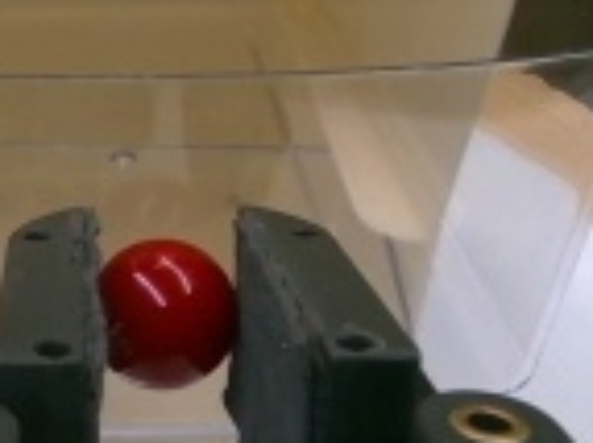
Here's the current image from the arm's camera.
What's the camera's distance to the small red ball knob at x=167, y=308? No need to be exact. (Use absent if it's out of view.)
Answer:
4 inches
